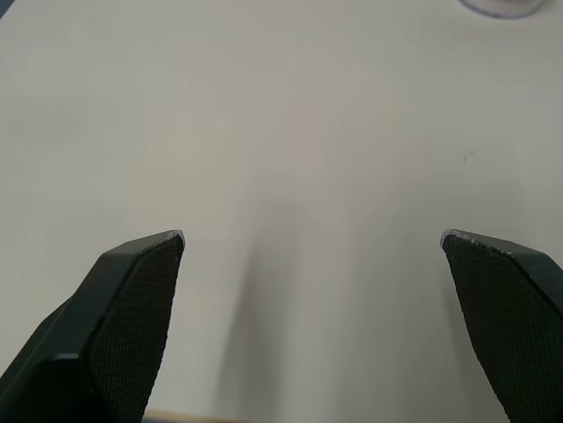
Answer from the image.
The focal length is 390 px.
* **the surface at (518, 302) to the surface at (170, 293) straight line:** 0.07m.
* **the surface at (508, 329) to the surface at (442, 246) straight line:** 0.03m.
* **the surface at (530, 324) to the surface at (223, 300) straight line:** 0.09m.
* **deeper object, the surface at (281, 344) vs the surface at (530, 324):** The surface at (281, 344).
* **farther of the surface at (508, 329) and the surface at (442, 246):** The surface at (442, 246).
